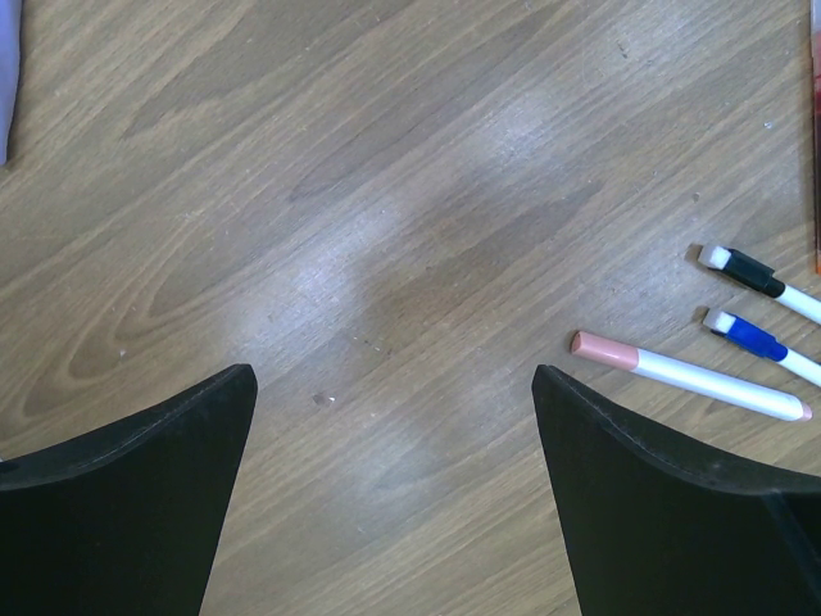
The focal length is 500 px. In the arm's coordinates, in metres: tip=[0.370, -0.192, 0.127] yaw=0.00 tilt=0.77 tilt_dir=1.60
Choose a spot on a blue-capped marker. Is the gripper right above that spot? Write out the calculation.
Blue-capped marker: pixel (727, 326)
Spot straight below the gripper: (407, 328)
Error right in the picture ≈ 0.154 m
Error up in the picture ≈ 0.003 m
Picture right, in the arm's axes = (cos(yaw), sin(yaw)) = (cos(0.00), sin(0.00)) = (1.000, 0.000)
Picture up, in the arm's axes = (-sin(yaw), cos(yaw)) = (0.000, 1.000)
Move = error right × picture right + error up × picture up = 0.154 × (1.000, 0.000) + 0.003 × (0.000, 1.000) = (0.154, 0.003) m
Goal = tip + move = (0.370, -0.192) + (0.154, 0.003) = (0.524, -0.189) m
Length of the move = √(0.154² + 0.003²) = 0.154 m
Lined up (within 0.02 m)? 0.154 ≥ 0.02, so no
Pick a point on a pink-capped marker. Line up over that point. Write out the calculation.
Pink-capped marker: pixel (731, 390)
Spot straight below the gripper: (407, 328)
Error right in the picture ≈ 0.162 m
Error up in the picture ≈ -0.030 m
Picture right, in the arm's axes = (cos(yaw), sin(yaw)) = (cos(0.00), sin(0.00)) = (1.000, 0.000)
Picture up, in the arm's axes = (-sin(yaw), cos(yaw)) = (0.000, 1.000)
Move = error right × picture right + error up × picture up = 0.162 × (1.000, 0.000) + (-0.030) × (0.000, 1.000) = (0.162, -0.030) m
Goal = tip + move = (0.370, -0.192) + (0.162, -0.030) = (0.532, -0.222) m
Length of the move = √(0.162² + (-0.030)²) = 0.165 m
Already lined up (within 0.02 m)? 0.165 ≥ 0.02, so no
